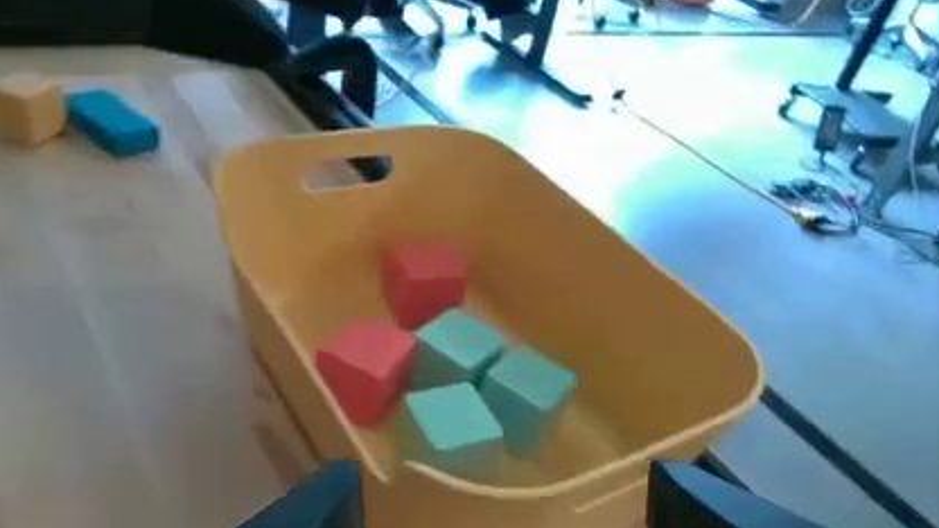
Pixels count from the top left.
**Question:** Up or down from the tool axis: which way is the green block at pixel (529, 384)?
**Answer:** In the end effector's frame, the vertical direction toward the green block at pixel (529, 384) is down.

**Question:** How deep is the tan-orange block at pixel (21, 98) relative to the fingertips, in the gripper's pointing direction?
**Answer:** 0.337 meters from the fingertips.

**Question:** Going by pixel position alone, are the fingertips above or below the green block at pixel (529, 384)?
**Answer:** In the photo, the fingertips are below the green block at pixel (529, 384).

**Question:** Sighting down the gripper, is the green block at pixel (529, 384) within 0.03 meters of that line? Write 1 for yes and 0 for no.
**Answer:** 0

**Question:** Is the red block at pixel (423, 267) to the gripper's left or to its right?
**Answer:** I'm going with left.

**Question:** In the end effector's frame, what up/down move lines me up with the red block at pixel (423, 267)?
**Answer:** For the arm to point straight at the red block at pixel (423, 267), its up/down shift in the gripper's frame is 0.025 meters down.

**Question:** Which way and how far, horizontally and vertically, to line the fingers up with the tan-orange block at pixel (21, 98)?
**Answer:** Move 0.249 meters left and 0.051 meters up to align with the tan-orange block at pixel (21, 98).

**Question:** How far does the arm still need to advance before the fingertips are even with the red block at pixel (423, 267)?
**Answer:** About 0.248 meters, forward only.

